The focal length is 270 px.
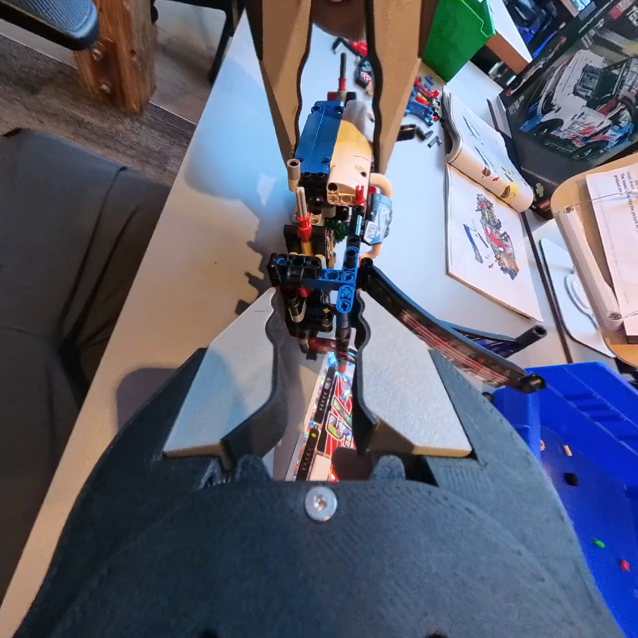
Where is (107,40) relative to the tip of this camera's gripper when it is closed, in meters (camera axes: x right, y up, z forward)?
(-0.651, 0.845, 0.672)

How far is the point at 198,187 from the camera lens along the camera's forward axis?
24.1 cm

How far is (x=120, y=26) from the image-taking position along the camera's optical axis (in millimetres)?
796

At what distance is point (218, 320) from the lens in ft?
0.685

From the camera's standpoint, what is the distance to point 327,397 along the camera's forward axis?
22.6cm

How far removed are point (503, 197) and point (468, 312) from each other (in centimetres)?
30.5

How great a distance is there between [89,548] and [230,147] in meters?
0.316

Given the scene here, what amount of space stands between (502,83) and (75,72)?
1.448 metres

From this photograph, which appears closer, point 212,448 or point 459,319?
point 212,448

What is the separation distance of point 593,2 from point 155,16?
1.608 metres

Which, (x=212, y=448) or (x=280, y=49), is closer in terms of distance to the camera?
(x=212, y=448)

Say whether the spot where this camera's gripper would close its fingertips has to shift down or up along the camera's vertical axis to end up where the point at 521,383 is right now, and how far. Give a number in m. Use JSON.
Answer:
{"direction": "down", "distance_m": 0.049}

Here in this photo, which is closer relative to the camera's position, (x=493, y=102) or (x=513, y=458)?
(x=513, y=458)

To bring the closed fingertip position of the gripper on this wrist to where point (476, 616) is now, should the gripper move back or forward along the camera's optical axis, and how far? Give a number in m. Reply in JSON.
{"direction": "back", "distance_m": 0.115}

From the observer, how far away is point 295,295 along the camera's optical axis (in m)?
0.137

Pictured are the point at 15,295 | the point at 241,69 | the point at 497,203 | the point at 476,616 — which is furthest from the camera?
the point at 497,203

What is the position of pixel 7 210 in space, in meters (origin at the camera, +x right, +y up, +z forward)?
(-0.293, 0.102, 0.252)

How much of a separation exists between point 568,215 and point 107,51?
4.388ft

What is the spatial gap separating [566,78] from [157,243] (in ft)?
3.048

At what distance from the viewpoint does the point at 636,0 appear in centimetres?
52.0

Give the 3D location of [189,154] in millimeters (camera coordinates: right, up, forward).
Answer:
(-120, 153, 249)

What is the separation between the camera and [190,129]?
109.9 centimetres

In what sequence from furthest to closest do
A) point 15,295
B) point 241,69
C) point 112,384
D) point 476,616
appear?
point 241,69, point 15,295, point 112,384, point 476,616

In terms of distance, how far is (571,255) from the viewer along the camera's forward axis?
1.435 ft

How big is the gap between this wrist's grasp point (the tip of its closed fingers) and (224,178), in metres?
0.183

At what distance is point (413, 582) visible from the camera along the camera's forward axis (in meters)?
0.041

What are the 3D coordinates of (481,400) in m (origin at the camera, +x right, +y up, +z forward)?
(0.046, -0.023, 0.075)
